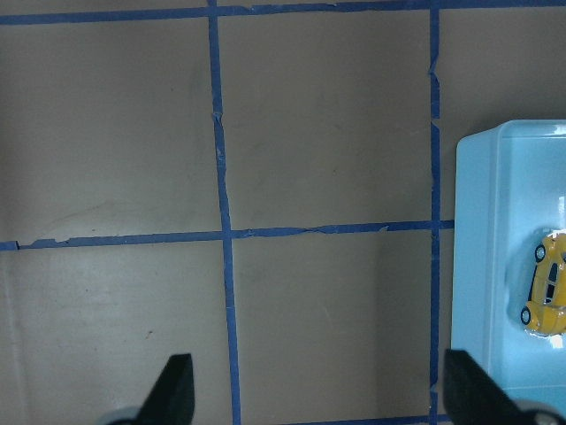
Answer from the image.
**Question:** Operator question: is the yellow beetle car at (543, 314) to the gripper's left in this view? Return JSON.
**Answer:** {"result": false}

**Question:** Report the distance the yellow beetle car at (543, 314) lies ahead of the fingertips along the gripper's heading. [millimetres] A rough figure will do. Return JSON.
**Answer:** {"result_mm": 285}

